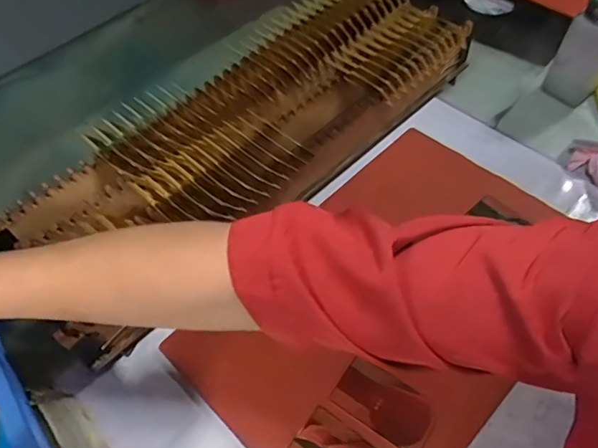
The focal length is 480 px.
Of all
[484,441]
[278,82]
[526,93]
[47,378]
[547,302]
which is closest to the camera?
[547,302]

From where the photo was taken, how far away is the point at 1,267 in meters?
0.299

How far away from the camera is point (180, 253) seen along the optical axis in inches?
11.01

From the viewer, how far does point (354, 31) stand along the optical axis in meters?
0.594

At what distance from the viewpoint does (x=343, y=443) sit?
0.405m

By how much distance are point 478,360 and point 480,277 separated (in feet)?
0.157

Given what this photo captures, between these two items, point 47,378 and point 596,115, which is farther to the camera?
point 596,115

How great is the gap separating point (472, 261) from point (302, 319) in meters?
0.098

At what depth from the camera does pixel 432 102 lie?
61.4cm

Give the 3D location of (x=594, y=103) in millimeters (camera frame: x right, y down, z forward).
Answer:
(374, -152, 604)

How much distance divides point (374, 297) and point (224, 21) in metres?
0.823

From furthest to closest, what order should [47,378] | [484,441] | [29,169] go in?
[29,169] > [47,378] > [484,441]

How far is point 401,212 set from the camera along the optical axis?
67.0 centimetres

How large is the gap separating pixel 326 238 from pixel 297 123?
1.254 ft

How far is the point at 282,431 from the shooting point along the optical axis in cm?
40.8

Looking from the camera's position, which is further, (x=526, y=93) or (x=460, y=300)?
(x=526, y=93)

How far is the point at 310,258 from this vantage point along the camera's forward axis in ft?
0.856

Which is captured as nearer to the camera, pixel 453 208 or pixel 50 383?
pixel 50 383

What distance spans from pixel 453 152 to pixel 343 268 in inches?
15.05

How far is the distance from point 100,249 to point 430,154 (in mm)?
430

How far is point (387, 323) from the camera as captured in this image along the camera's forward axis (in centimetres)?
24.8

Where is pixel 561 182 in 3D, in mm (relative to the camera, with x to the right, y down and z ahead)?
(305, -48, 555)

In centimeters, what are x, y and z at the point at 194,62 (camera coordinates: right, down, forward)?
(-20.5, -31.9, 96.2)
